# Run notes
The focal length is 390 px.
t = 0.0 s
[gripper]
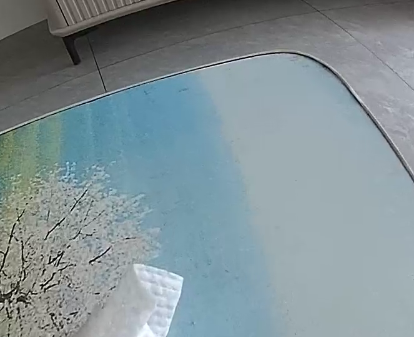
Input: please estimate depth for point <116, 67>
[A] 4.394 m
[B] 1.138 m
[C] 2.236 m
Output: [B] 1.138 m
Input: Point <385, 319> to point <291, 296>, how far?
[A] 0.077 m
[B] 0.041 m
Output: [B] 0.041 m
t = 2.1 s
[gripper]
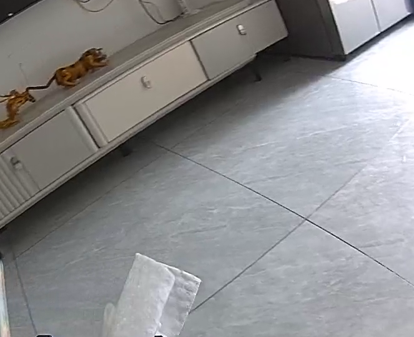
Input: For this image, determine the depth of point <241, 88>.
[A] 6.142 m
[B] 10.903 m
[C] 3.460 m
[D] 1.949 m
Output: [D] 1.949 m
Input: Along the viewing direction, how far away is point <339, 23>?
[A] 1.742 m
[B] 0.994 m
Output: [A] 1.742 m
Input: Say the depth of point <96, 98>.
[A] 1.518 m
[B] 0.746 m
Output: [A] 1.518 m
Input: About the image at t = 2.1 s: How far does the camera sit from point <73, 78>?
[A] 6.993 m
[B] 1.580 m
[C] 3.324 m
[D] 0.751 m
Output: [B] 1.580 m
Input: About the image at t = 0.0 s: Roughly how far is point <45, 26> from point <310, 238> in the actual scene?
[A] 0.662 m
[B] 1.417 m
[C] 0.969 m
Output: [B] 1.417 m
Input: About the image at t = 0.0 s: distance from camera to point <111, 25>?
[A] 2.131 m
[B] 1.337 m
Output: [B] 1.337 m
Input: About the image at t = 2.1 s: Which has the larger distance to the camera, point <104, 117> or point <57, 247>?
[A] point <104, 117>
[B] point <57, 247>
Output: [A] point <104, 117>
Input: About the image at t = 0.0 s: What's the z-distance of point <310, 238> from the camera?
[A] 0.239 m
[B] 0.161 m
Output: [B] 0.161 m
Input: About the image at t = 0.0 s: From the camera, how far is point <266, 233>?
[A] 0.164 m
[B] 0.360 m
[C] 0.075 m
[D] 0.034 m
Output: [A] 0.164 m
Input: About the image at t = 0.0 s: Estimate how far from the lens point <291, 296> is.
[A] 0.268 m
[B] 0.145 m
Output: [B] 0.145 m
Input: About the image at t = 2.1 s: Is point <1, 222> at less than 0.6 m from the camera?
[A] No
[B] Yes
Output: [A] No
